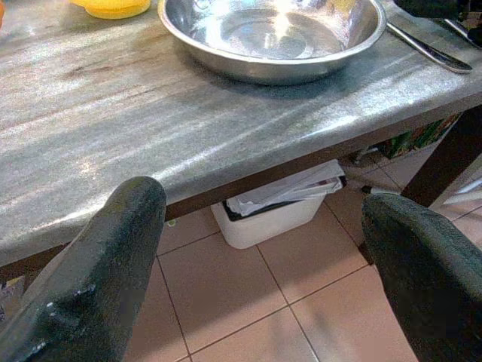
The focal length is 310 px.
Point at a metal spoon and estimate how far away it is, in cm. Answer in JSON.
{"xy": [440, 58], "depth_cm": 23.4}
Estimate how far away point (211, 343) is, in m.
0.76
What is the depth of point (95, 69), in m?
0.22
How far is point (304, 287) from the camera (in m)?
0.84
